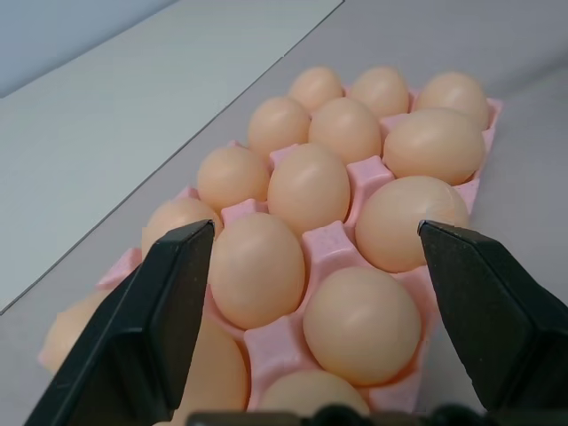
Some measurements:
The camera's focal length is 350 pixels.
viewer distance to the carton @ [327, 241]:
13 centimetres.
estimated depth of the end eggs @ [309, 187]:
14 centimetres.
camera depth of point [483, 138]:
15 centimetres.
camera range to point [294, 243]:
13 centimetres.
which nearer point [185, 228] vs point [493, 307]:
Point [493, 307].
